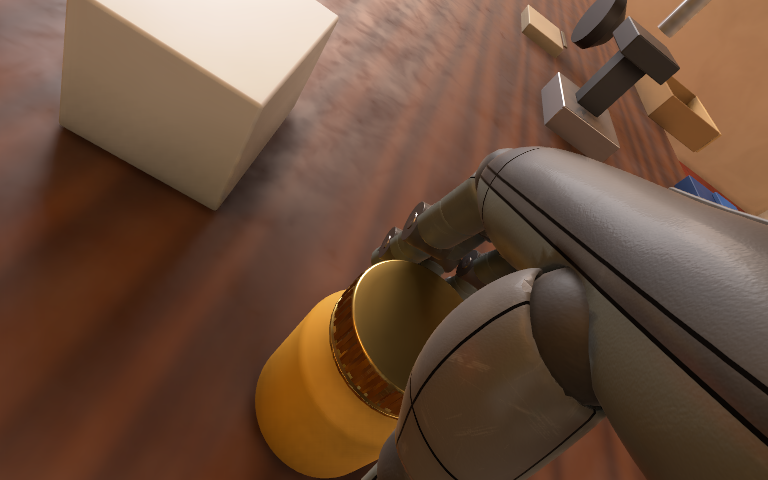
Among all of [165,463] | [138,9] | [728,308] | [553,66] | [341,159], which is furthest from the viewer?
[553,66]

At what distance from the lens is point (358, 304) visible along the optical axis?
6.31 inches

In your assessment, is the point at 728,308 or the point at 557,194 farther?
the point at 557,194

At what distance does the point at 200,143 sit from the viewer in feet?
0.76

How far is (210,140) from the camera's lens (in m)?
0.23

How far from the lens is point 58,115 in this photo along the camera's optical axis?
0.25 meters

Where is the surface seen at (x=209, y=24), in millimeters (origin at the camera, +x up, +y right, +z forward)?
(104, -84, 225)

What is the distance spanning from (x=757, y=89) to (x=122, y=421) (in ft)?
15.63

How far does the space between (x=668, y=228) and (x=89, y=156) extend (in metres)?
0.26

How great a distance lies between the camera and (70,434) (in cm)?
17.2

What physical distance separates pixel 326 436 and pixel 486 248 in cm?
24.4

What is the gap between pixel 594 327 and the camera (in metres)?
0.08

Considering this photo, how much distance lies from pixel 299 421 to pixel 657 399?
143mm

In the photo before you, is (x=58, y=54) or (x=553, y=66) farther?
(x=553, y=66)

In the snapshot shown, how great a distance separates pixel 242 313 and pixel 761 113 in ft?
15.80

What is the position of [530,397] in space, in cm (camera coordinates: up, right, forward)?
(-2.8, 2.6, 8.4)

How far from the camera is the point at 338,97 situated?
1.301ft

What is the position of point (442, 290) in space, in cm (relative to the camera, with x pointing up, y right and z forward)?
(-2.0, 2.4, 18.7)

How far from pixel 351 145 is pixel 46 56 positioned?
7.78 inches

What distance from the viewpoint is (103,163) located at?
24.4 centimetres

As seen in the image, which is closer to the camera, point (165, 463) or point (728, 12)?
point (165, 463)

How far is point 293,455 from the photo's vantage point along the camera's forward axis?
0.633 ft

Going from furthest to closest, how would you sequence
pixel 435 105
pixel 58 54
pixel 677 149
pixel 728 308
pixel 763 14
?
pixel 677 149, pixel 763 14, pixel 435 105, pixel 58 54, pixel 728 308
